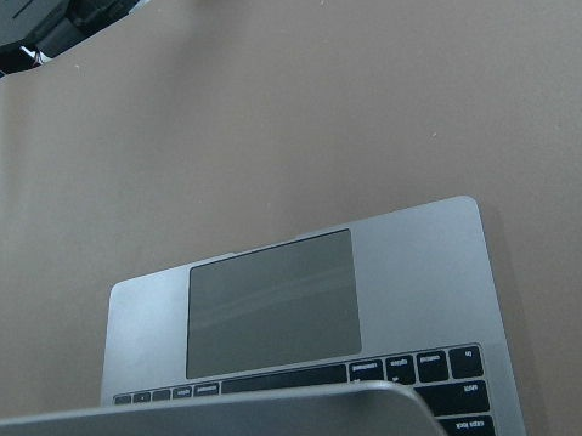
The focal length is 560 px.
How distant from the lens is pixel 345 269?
0.376 m

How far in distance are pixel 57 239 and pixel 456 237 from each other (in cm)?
38.5

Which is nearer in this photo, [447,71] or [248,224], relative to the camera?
[447,71]

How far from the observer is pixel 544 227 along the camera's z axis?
33.1 centimetres

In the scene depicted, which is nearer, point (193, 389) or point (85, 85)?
point (193, 389)

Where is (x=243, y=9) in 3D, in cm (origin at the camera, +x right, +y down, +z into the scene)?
(-4.5, -19.9, 53.3)

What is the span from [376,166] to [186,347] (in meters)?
0.192

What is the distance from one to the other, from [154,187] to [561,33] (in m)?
0.345

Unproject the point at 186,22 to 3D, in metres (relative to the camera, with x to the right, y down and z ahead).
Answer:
(-0.106, -0.199, 0.568)

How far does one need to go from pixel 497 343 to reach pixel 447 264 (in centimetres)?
5.5

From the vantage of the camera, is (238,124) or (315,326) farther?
(238,124)

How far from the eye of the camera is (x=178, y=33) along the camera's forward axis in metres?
0.569

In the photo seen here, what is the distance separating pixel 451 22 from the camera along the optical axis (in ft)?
1.356

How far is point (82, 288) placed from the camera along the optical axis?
0.507 metres

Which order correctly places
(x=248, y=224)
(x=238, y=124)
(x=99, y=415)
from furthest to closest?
1. (x=238, y=124)
2. (x=248, y=224)
3. (x=99, y=415)

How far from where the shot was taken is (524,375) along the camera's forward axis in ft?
1.012

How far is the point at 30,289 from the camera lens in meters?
0.540

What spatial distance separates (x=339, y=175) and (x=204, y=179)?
12.8cm

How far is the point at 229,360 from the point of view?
0.394 m

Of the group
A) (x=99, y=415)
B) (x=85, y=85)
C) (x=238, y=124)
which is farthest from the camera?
(x=85, y=85)

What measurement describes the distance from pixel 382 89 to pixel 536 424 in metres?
0.249

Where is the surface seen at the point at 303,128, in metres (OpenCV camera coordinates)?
(0.010, -0.072, 0.447)

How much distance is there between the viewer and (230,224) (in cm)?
44.9
